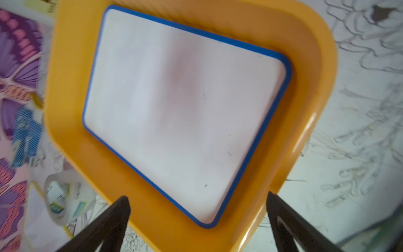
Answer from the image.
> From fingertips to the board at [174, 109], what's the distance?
roughly 4.9 in
